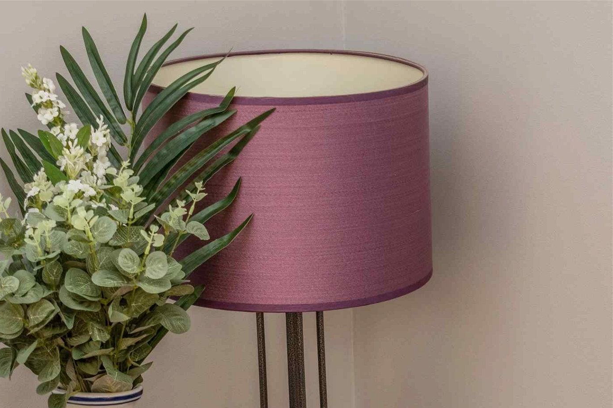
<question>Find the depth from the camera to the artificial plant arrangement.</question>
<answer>Looking through the camera, the artificial plant arrangement is about 1.55 metres away.</answer>
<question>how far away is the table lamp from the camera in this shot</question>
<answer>Seen from the camera, the table lamp lies at a depth of 1.62 metres.</answer>
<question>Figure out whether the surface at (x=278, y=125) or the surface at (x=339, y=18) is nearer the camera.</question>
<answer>In the depth comparison of the surface at (x=339, y=18) and the surface at (x=278, y=125), the closer one is the surface at (x=278, y=125).</answer>
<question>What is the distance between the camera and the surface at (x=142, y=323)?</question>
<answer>Seen from the camera, the surface at (x=142, y=323) lies at a depth of 1.62 metres.</answer>
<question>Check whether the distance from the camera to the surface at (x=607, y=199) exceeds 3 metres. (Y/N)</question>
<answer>N</answer>
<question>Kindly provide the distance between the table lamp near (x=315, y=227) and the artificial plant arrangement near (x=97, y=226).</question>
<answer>As the crow flies, the table lamp near (x=315, y=227) to the artificial plant arrangement near (x=97, y=226) is 0.20 metres.</answer>
